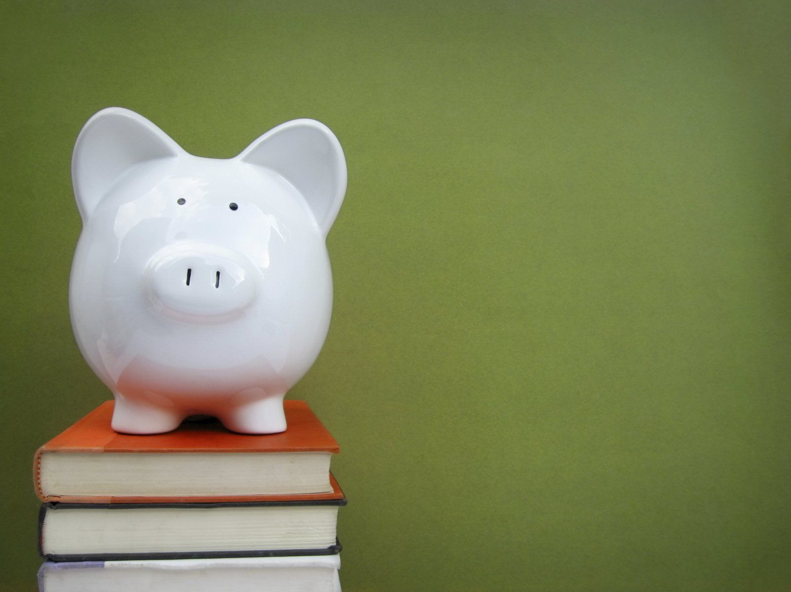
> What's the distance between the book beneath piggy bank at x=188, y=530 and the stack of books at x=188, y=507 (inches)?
0.5 in
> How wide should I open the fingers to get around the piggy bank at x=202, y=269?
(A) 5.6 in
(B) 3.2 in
A
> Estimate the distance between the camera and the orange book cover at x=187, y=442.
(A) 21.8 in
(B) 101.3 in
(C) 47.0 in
A
